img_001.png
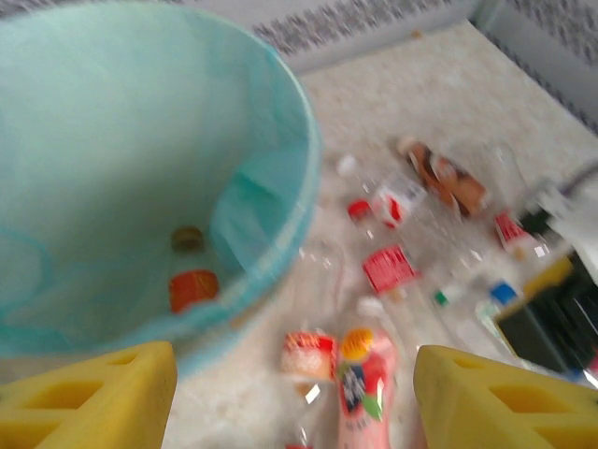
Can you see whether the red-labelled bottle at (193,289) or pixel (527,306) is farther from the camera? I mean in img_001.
red-labelled bottle at (193,289)
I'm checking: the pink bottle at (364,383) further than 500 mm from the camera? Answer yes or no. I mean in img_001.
no
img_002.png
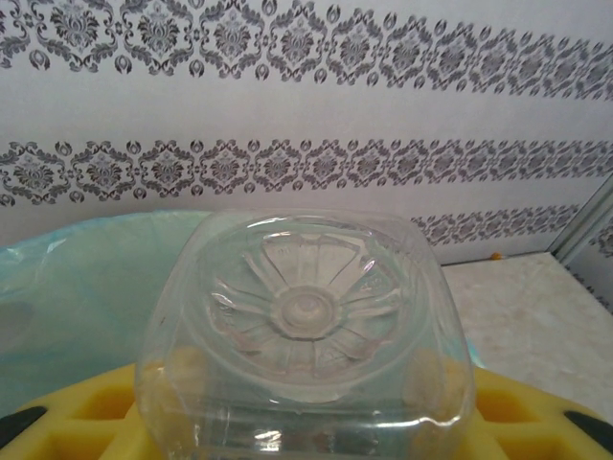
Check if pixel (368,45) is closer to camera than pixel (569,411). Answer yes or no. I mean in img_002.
no
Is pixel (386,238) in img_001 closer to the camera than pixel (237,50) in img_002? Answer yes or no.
no
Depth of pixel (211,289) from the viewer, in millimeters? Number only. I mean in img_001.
419
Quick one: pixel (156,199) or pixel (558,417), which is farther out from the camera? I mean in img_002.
pixel (156,199)
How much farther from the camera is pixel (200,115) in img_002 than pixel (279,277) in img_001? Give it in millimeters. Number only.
171
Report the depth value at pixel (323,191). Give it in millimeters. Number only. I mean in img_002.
481
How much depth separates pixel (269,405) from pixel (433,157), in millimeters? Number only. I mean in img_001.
120
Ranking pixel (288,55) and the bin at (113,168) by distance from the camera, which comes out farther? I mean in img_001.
pixel (288,55)
